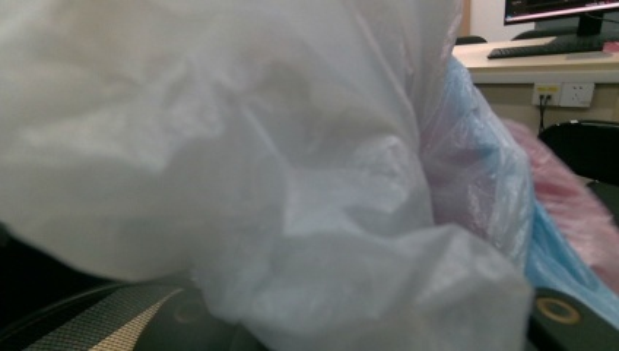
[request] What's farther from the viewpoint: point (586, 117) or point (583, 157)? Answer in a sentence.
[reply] The more distant is point (586, 117).
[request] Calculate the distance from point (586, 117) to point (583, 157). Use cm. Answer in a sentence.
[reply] It's about 53.3 cm.
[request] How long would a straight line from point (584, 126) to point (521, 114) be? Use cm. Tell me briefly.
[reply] About 65.1 cm apart.
